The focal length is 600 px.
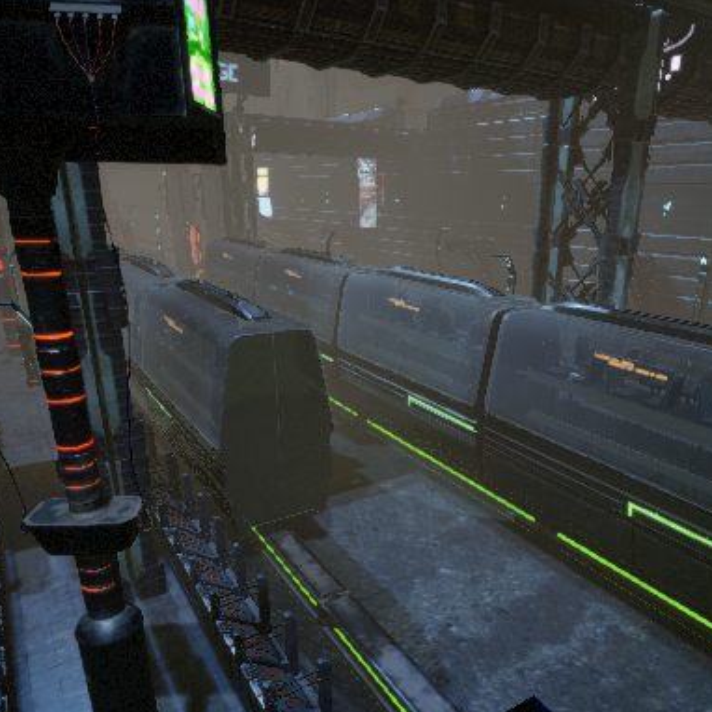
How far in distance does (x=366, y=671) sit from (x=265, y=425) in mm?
5774

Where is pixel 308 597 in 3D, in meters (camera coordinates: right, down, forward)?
(-1.03, 5.45, 13.01)

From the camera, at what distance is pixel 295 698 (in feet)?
28.6

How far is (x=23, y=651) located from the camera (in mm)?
10539

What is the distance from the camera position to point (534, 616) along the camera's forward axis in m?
12.4

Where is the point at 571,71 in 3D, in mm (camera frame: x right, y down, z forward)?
(5033, -6471, 14088)

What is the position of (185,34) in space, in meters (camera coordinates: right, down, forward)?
(-1.01, -1.92, 3.94)

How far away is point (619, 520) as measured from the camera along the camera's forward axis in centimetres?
1219

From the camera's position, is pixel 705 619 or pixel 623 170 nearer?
pixel 705 619

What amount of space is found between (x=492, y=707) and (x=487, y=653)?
1.36 m

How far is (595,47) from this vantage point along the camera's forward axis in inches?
550

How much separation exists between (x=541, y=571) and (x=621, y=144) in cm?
1125

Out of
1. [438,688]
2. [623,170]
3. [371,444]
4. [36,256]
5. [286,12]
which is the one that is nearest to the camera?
[36,256]

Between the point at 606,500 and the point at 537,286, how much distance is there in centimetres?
848

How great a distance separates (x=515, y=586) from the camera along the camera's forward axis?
13.4 metres

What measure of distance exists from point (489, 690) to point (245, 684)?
463 cm

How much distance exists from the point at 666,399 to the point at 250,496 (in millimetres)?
9407

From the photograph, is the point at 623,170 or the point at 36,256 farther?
the point at 623,170

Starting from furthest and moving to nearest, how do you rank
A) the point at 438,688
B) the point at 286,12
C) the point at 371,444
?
the point at 371,444 > the point at 286,12 > the point at 438,688

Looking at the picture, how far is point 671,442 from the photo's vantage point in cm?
1362

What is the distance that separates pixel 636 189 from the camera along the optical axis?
16.3 meters

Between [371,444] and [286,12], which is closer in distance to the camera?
[286,12]

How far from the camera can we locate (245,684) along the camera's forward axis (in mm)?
8876
